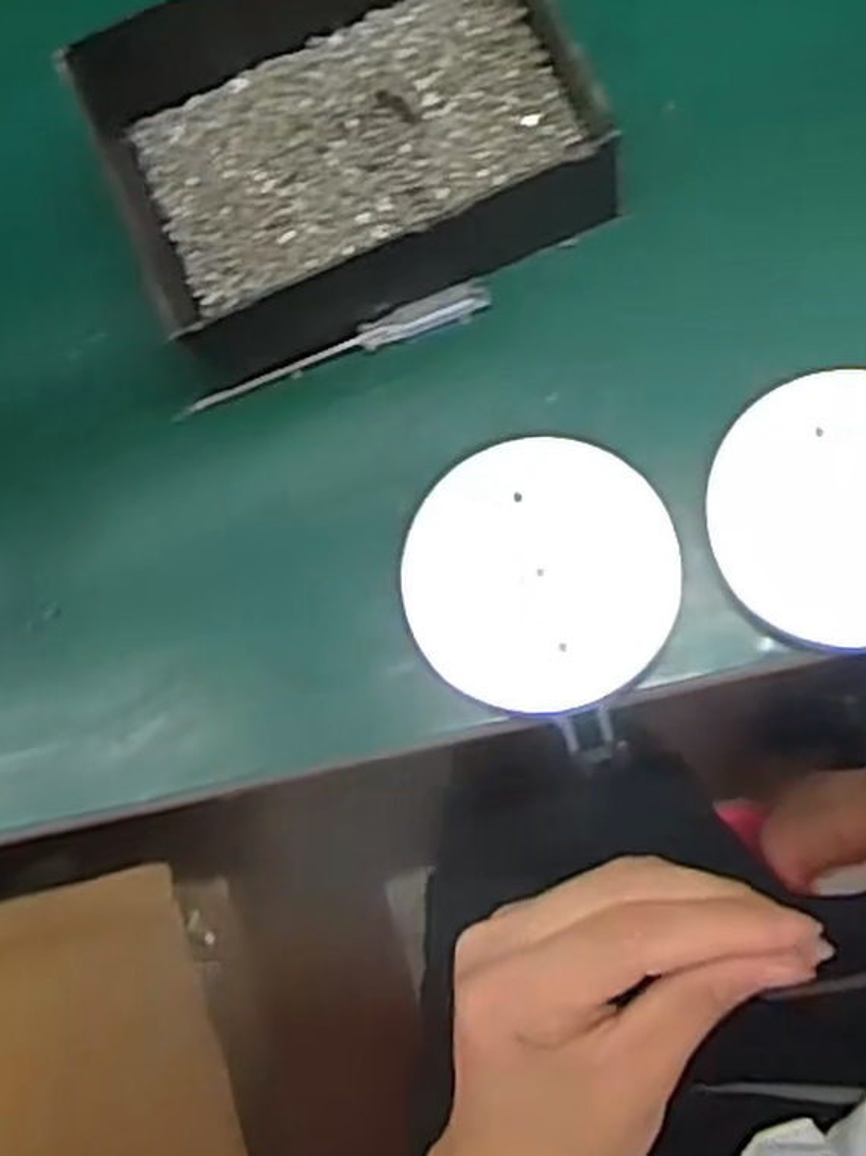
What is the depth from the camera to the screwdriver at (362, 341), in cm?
42.5
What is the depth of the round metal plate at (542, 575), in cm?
40.8
